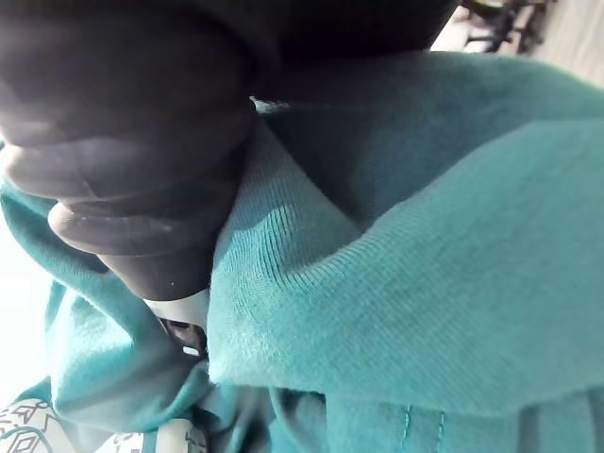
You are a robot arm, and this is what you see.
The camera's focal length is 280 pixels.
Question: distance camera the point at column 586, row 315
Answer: Depth: 4.6 centimetres.

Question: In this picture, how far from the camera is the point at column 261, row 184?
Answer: Close to 5.8 centimetres.

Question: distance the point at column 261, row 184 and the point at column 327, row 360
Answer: It comes to 3.6 centimetres.

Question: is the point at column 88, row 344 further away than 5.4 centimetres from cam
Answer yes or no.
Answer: yes

